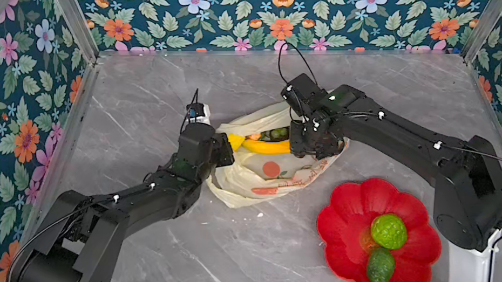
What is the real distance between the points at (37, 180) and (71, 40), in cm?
41.5
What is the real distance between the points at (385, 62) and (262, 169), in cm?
54.8
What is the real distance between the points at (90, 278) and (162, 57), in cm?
84.8
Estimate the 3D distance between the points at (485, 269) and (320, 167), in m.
0.383
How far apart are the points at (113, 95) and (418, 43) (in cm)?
93.9
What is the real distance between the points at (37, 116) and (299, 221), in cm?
70.5
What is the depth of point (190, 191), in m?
0.690
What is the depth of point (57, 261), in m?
0.456
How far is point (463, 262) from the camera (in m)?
0.580
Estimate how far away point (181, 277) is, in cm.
82.8
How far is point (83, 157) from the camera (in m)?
1.011
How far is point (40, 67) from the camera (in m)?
1.022
